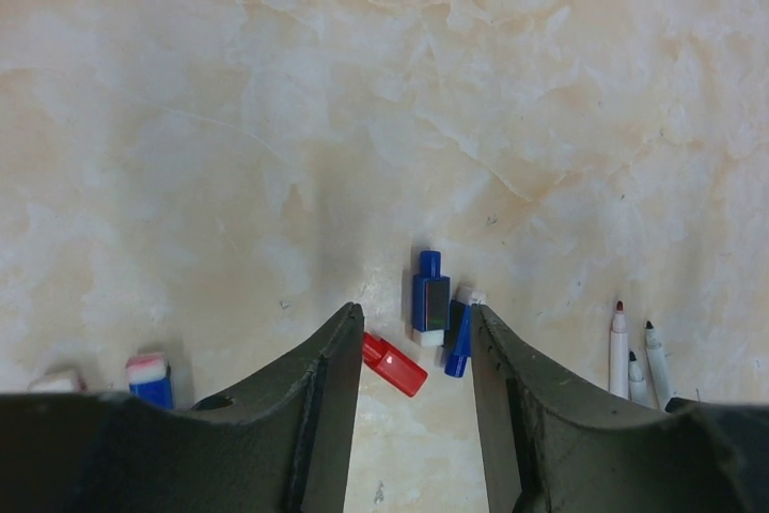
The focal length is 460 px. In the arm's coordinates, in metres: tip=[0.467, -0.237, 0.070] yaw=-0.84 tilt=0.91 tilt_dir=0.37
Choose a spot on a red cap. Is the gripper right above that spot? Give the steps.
Red cap: pixel (387, 360)
Spot straight below the gripper: (366, 298)
Offset right in the picture ≈ 0.006 m
Offset up in the picture ≈ -0.025 m
Picture right, in the arm's axes = (cos(yaw), sin(yaw)) = (cos(-0.84), sin(-0.84)) = (0.667, -0.745)
Picture up, in the arm's axes = (-sin(yaw), cos(yaw)) = (0.745, 0.667)
Move = offset right × picture right + offset up × picture up = 0.006 × (0.667, -0.745) + (-0.025) × (0.745, 0.667) = (-0.015, -0.021) m
Target = tip + move = (0.467, -0.237) + (-0.015, -0.021) = (0.452, -0.258) m
Distance to move = √((-0.015)² + (-0.021)²) = 0.026 m
Lined up (within 0.02 m)? 0.026 ≥ 0.02, so no
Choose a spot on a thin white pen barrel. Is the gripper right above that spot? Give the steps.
Thin white pen barrel: pixel (655, 347)
Spot straight below the gripper: (366, 298)
Offset right in the picture ≈ 0.177 m
Offset up in the picture ≈ -0.038 m
Picture right, in the arm's axes = (cos(yaw), sin(yaw)) = (cos(-0.84), sin(-0.84)) = (0.667, -0.745)
Picture up, in the arm's axes = (-sin(yaw), cos(yaw)) = (0.745, 0.667)
Move = offset right × picture right + offset up × picture up = 0.177 × (0.667, -0.745) + (-0.038) × (0.745, 0.667) = (0.090, -0.157) m
Target = tip + move = (0.467, -0.237) + (0.090, -0.157) = (0.557, -0.394) m
Distance to move = √(0.090² + (-0.157)²) = 0.181 m
Lined up (within 0.02 m)? 0.181 ≥ 0.02, so no
